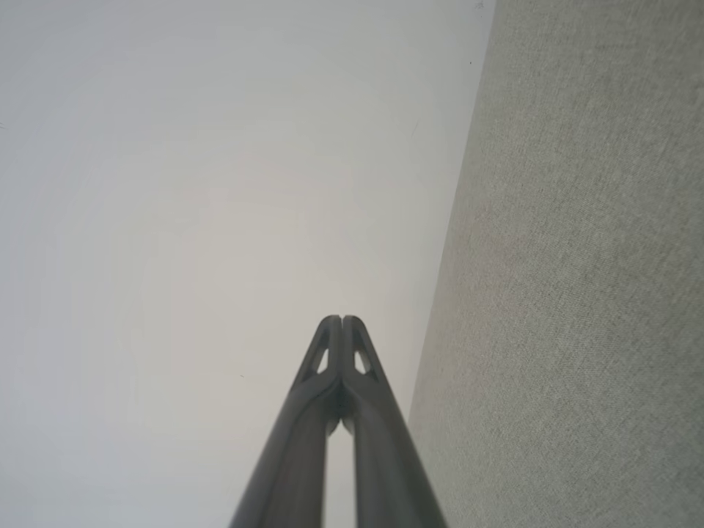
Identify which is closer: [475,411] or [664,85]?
[664,85]

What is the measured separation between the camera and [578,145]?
187 mm

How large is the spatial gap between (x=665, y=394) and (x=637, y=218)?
0.231 ft

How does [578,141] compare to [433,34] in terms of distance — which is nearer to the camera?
[578,141]

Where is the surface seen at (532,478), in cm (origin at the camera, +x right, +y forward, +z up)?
(11.1, 22.4, -13.2)

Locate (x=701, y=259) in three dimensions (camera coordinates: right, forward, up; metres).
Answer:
(0.121, 0.126, 0.001)

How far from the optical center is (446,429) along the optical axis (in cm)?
38.0

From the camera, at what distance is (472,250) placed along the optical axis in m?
0.32

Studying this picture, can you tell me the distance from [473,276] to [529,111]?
0.460ft

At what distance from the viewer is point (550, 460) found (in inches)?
8.20

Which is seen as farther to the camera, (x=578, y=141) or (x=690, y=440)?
(x=578, y=141)

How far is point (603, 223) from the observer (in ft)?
0.56

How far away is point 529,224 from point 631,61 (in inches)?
3.92

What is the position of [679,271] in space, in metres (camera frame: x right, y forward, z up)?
(0.120, 0.134, -0.003)

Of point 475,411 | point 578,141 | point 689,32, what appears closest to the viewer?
point 689,32

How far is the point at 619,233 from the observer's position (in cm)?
16.1

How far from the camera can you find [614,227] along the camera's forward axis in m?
0.16

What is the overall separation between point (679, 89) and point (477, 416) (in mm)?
257

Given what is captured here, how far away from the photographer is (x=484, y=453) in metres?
0.29

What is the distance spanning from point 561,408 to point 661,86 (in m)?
0.16

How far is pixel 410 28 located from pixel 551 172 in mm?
359

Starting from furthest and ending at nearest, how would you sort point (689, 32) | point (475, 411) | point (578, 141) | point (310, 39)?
point (310, 39) → point (475, 411) → point (578, 141) → point (689, 32)

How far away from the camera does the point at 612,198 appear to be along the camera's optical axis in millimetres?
164
